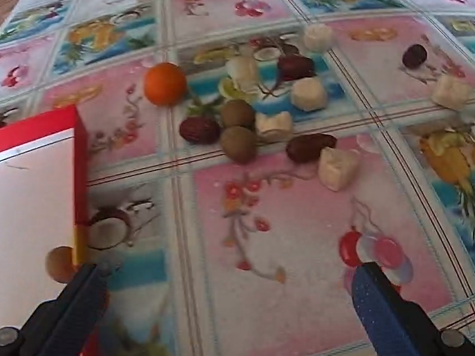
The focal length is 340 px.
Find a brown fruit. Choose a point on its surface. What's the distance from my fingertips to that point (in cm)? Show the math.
Where the fingertips would meet: at (227, 265), depth ≈ 13.1 cm
Brown fruit: at (303, 149), depth ≈ 20.0 cm
Forward = object depth − fingertip depth = 20.0 − 13.1 = 6.9 cm
Right of the fingertips ≈ 4.6 cm
Down from the fingertips ≈ -5.1 cm
Total distance = √(forward² + right² + down²) = √(6.9² + 4.6² + (-5.1)²) = 9.7 cm
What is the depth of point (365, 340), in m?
0.14
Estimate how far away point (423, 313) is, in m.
0.08
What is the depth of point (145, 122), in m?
0.25
